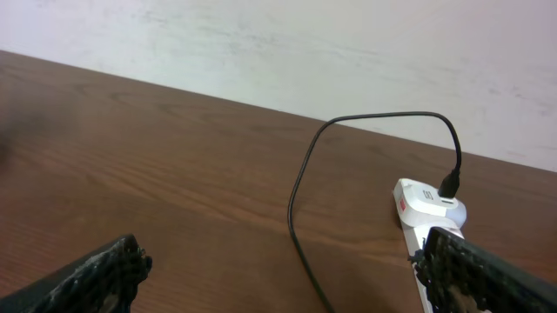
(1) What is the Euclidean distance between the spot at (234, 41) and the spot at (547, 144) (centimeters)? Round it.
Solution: 63 cm
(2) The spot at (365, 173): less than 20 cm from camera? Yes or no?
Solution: no
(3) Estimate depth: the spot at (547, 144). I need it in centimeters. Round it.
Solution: 53 cm
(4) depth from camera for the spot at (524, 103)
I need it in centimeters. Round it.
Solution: 50 cm
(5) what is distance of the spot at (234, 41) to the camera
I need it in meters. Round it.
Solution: 0.56 m
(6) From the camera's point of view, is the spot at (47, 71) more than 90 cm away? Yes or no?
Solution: no
